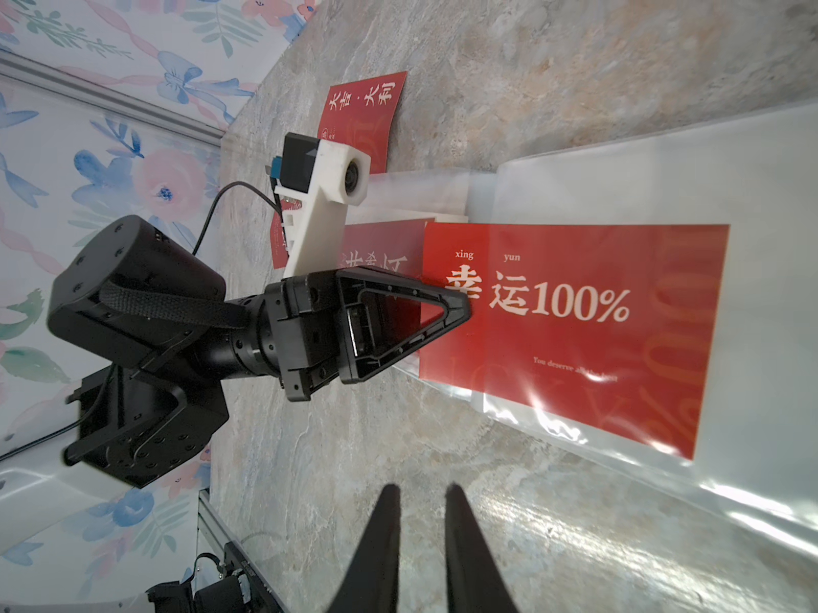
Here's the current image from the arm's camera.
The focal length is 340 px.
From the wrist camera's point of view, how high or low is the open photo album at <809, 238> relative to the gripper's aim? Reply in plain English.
52 mm up in the wrist view.
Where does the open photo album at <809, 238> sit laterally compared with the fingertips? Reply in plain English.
Around 143 mm to the right.
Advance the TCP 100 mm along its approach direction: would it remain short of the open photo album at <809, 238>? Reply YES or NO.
NO
